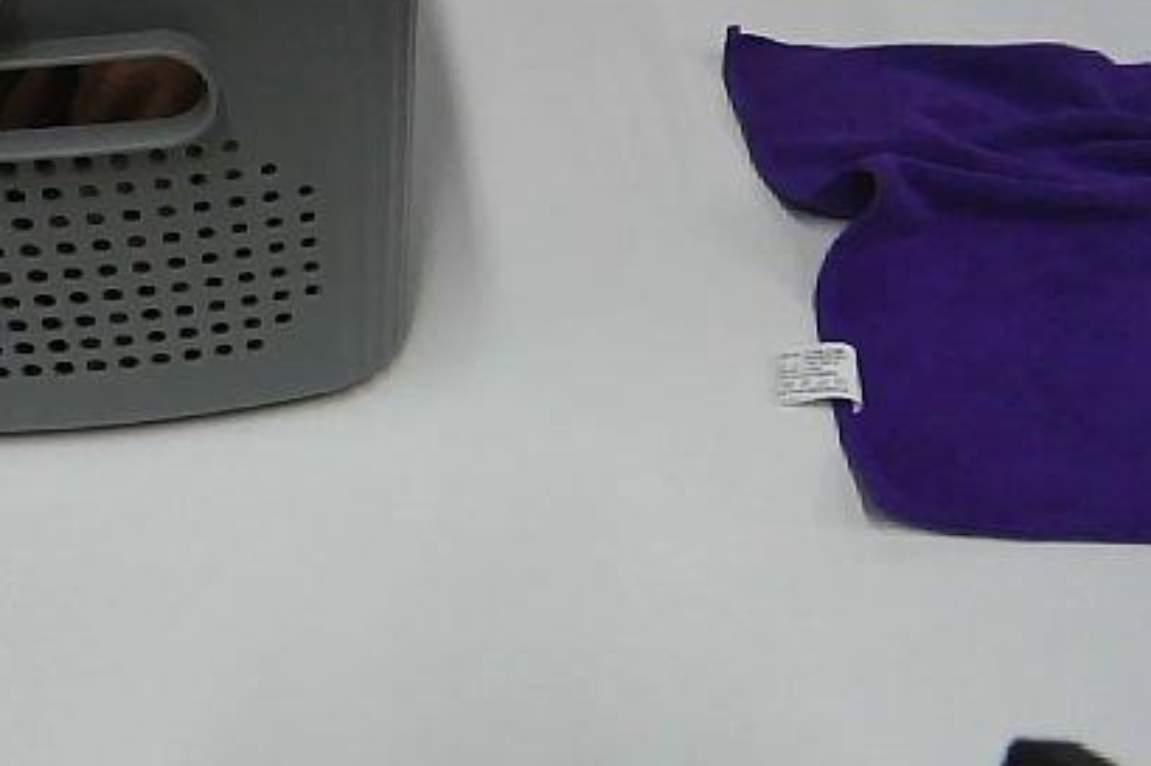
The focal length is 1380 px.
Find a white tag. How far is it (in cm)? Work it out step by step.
Pixel: (815, 371)
Edge pixels: (779, 375), (857, 375)
Size in pixels = 857 − 779 = 78 px
Real size ≈ 2.7 cm
Depth = focal length × real size ÷ size in pixels = 1380 × 2.7 ÷ 78 = 47.8 cm
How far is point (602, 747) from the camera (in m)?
0.407
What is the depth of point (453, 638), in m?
0.431
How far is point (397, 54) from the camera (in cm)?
38.9
